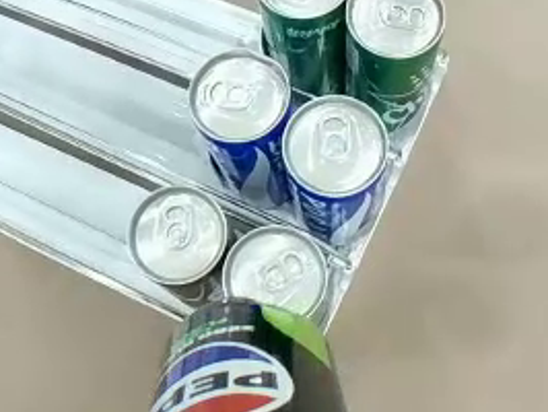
The spot at (544,320) sits 467 mm from the camera.
In camera coordinates, the spot at (314,186) has a depth of 354 mm.
The spot at (478,17) lies at roughly 523 mm from the camera.
